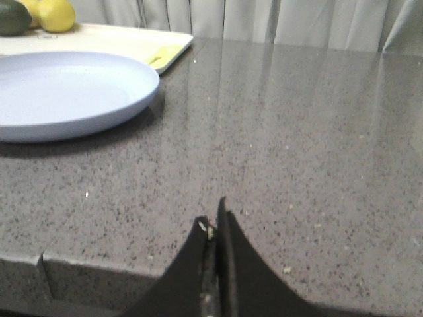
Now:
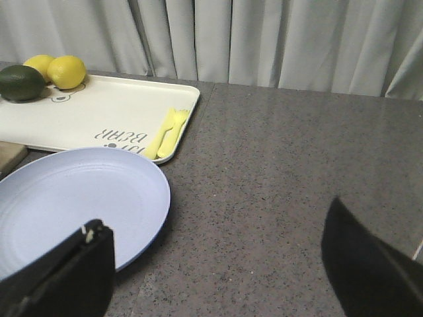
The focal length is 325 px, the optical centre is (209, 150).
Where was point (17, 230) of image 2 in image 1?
out of view
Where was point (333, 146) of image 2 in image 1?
[333, 76]
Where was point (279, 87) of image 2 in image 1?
[276, 42]
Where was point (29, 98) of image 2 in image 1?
[13, 34]
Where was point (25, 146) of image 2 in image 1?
[3, 56]
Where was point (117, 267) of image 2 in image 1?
[95, 118]
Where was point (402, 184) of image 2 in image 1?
[409, 99]
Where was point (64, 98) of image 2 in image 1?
[50, 37]
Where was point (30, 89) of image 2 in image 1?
[15, 21]
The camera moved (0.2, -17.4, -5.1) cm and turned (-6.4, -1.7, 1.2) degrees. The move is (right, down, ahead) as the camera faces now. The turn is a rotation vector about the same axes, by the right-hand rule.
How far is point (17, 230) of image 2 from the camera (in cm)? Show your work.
Same point in image 1: out of view, so can't triangulate
Depth by eye ≈ 39.5 cm
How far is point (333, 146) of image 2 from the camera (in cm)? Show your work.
Same point in image 1: (333, 76)
Lens distortion: small
Corrected for the turn = (333, 76) rotated by (6.4, 1.7, -1.2) degrees = (347, 33)
Disparity in y = 33 - 146 = -113 px
Pixels from centre = 33 - 150 = -117 px
Depth = (focal length * move down - pixels from centre * move ahead) / disparity = (325 * (-17.4) - (-117) * (-5.1)) / (-113) = (-5655 - 596.7) / (-113) = -6251.7 / (-113) = 55.3 cm
